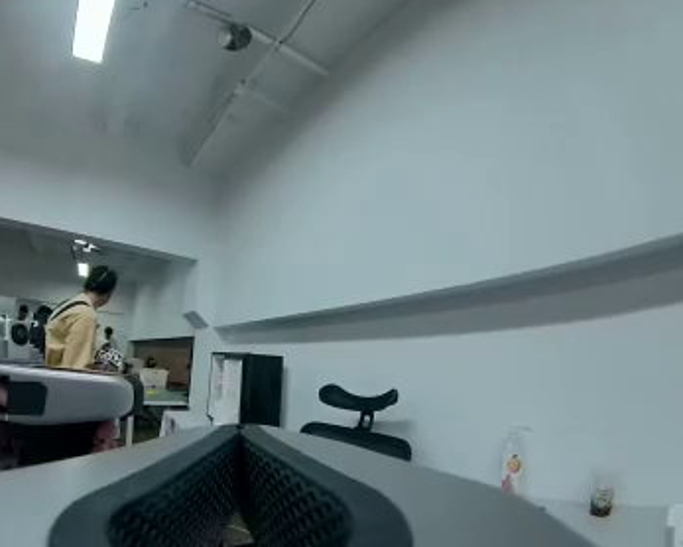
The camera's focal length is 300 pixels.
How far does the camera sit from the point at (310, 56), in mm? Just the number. 1758
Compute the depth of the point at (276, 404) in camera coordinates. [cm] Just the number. 172.1
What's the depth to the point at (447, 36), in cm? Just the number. 125.7
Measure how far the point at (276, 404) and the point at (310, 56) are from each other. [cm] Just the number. 226.4
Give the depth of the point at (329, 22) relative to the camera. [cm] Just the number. 156.0
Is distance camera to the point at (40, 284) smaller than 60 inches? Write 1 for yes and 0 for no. 0
